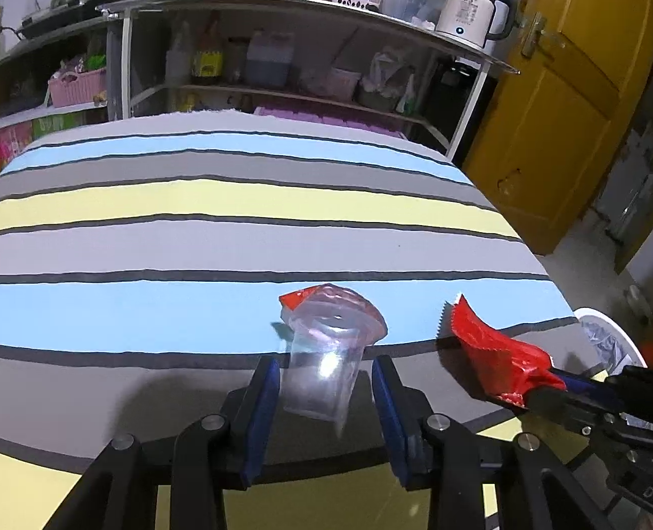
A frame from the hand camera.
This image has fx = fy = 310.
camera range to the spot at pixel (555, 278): 126.8 centimeters.
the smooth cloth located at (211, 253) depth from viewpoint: 17.4 centimeters.
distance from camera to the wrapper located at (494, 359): 13.2 centimeters.
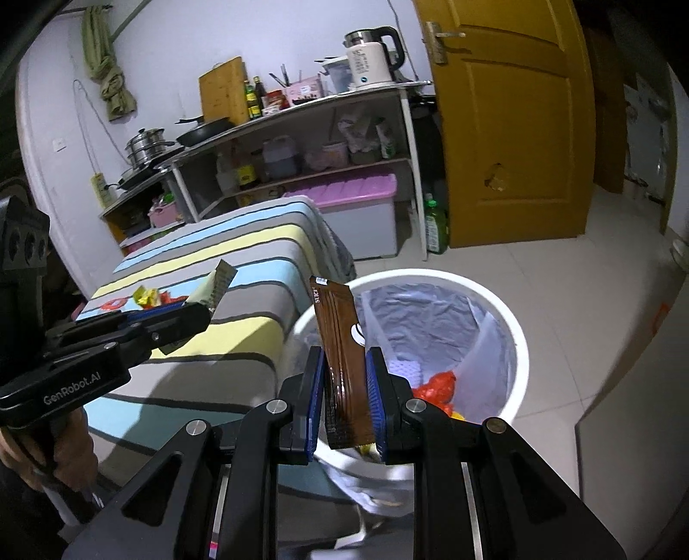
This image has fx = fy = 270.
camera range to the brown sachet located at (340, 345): 12.4 centimeters.
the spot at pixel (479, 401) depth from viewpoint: 25.9 centimeters.
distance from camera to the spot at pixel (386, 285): 33.4 centimeters.
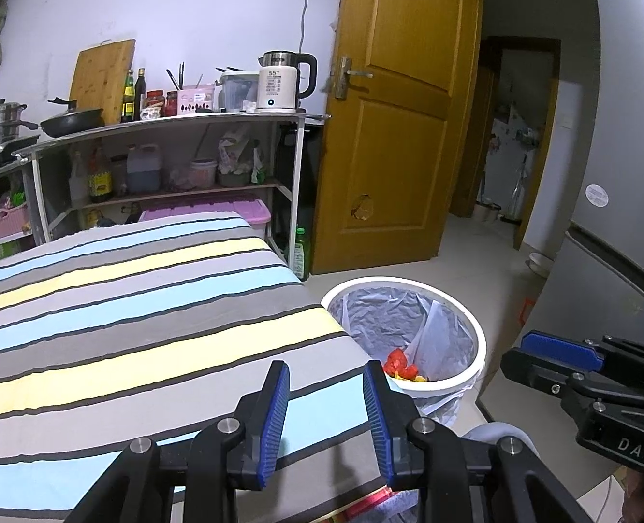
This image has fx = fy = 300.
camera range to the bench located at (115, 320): 27.1 centimeters.
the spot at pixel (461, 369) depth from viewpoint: 37.9 centimeters.
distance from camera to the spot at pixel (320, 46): 124.0 centimeters.
